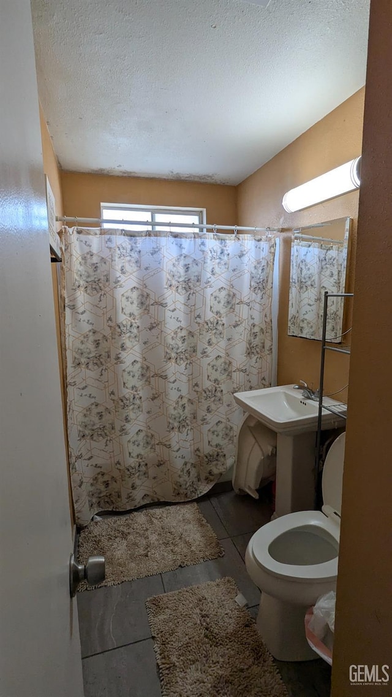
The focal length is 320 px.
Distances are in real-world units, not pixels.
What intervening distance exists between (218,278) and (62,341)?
1102 mm

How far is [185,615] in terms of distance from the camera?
149 centimetres

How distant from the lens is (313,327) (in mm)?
1947

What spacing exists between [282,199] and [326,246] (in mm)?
523

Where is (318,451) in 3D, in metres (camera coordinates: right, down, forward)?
(0.63, 0.53, 1.64)

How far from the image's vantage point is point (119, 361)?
2074 mm

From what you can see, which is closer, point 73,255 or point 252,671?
point 252,671

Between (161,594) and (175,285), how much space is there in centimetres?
174

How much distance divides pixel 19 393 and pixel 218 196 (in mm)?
2754

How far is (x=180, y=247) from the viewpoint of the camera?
2.10 metres

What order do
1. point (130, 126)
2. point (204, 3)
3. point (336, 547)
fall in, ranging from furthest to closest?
point (130, 126)
point (336, 547)
point (204, 3)

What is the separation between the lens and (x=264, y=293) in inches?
90.9

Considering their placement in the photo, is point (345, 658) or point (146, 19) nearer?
point (345, 658)

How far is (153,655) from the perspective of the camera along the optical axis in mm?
1345

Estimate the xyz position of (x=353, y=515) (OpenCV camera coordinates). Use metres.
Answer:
(0.33, 0.35, 0.67)

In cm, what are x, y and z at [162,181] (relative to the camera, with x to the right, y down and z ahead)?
(-28, -136, 258)

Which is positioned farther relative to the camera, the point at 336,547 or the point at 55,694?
the point at 336,547

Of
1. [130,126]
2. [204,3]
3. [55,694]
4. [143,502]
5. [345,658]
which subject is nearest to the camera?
[55,694]

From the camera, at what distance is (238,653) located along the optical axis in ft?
4.35

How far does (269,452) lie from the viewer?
80.2 inches

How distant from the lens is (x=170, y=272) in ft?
6.89

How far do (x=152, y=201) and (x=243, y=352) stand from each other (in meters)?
1.43

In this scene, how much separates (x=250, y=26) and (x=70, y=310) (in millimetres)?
1564
